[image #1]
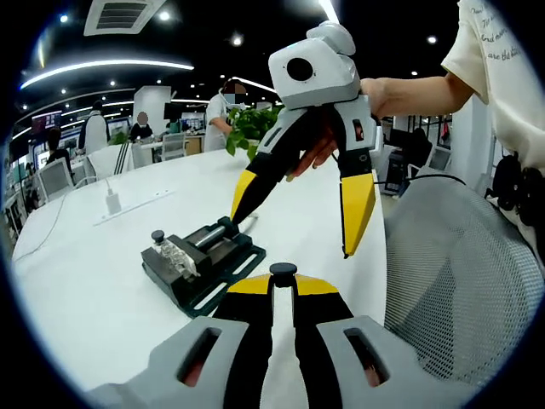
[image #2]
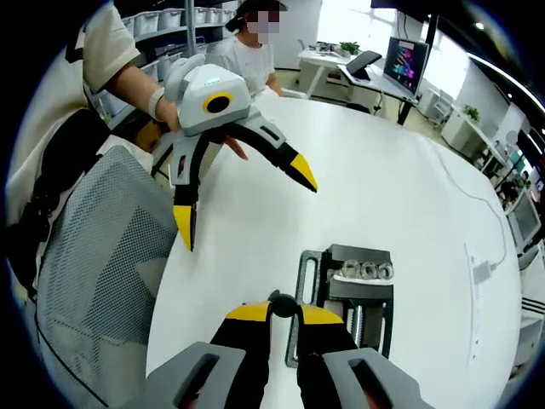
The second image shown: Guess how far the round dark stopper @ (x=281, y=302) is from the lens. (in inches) 5 inches
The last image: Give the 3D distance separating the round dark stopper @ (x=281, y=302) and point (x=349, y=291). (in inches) 3 inches
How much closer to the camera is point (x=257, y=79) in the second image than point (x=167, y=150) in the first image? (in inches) 80 inches
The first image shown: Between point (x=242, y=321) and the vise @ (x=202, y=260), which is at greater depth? The vise @ (x=202, y=260)
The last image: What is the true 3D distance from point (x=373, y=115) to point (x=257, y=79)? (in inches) 21 inches
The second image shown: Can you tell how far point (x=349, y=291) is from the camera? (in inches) 7 inches
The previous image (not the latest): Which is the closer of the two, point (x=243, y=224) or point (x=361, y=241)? Point (x=361, y=241)
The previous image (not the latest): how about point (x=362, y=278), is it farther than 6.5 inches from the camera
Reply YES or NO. YES
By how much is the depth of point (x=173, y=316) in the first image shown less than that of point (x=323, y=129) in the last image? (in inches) 10 inches
